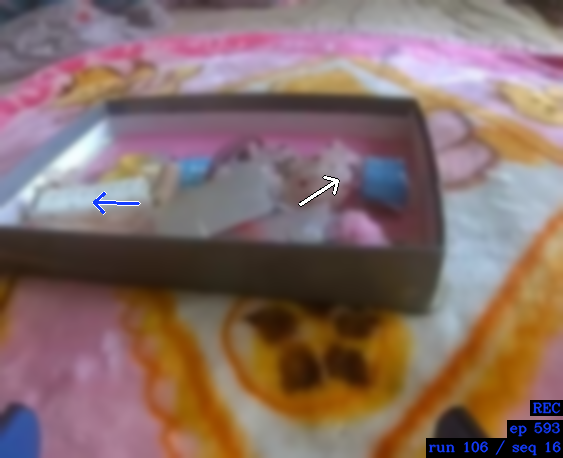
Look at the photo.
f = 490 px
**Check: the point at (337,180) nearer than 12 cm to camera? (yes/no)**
No.

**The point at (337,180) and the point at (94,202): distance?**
About 14.7 cm.

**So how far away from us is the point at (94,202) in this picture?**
About 28.4 cm.

